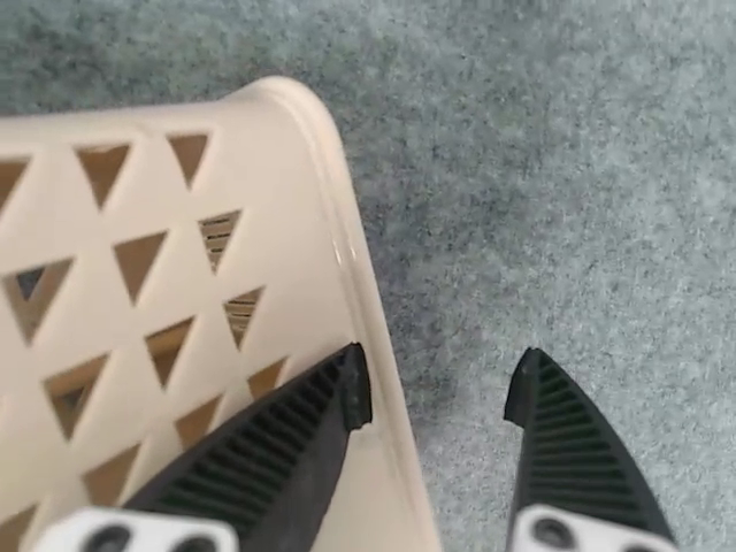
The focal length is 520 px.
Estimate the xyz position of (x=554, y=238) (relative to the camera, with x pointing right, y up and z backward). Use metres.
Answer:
(0.060, 0.010, -0.165)

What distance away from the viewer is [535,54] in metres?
0.150

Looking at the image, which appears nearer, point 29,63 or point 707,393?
point 29,63

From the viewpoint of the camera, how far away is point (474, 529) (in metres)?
0.188

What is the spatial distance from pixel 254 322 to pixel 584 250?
0.108 meters

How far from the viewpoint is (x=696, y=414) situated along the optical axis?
191mm

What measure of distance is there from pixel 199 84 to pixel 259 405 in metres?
0.086

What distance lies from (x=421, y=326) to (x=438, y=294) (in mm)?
11

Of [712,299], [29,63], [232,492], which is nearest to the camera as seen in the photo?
[232,492]

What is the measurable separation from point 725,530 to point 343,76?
0.227 metres

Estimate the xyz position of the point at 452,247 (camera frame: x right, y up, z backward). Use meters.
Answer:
(0.028, 0.007, -0.161)

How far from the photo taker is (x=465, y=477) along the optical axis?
0.599ft

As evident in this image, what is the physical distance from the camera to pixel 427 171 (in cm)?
15.4

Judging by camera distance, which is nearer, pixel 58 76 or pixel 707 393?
pixel 58 76

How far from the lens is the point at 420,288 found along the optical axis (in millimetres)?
164

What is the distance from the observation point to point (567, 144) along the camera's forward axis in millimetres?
158

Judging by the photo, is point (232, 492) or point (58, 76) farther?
point (58, 76)

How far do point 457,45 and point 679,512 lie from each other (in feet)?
0.622

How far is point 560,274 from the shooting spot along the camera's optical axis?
0.553 feet

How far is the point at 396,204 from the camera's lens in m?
0.156

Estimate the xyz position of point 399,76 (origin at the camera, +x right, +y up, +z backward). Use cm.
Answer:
(1.0, 5.4, -14.6)

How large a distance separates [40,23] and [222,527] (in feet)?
0.416

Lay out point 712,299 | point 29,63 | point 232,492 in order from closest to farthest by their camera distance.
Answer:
point 232,492 < point 29,63 < point 712,299
